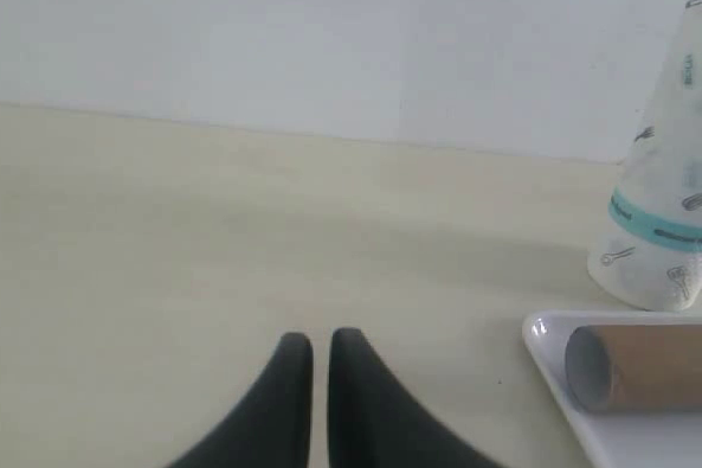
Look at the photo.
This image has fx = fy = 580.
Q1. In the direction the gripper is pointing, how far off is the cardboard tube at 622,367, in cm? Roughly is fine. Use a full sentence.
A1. The forward offset of the cardboard tube at 622,367 from the gripper's fingertips along the approach axis is 17 cm.

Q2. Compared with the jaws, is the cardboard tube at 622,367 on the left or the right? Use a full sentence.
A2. In this image, the cardboard tube at 622,367 sits on the gripper's right.

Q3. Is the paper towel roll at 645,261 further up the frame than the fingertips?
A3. Yes.

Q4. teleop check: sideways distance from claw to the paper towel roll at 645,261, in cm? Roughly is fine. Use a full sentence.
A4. The lateral offset of the paper towel roll at 645,261 from the gripper fingertips is 23 cm right.

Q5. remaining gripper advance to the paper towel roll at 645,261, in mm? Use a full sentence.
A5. The forward distance from the fingertips along the tool axis to the paper towel roll at 645,261 is 292 mm.

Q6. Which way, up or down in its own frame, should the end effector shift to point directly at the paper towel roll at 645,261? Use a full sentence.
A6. To aim directly at the paper towel roll at 645,261, the end effector must shift, in its own frame, down.

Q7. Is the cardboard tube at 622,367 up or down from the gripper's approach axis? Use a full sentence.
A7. For pointing at the cardboard tube at 622,367, the required vertical shift in the tool frame is down.

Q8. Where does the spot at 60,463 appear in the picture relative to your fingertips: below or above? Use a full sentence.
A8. In the picture, the spot at 60,463 is below the fingertips.

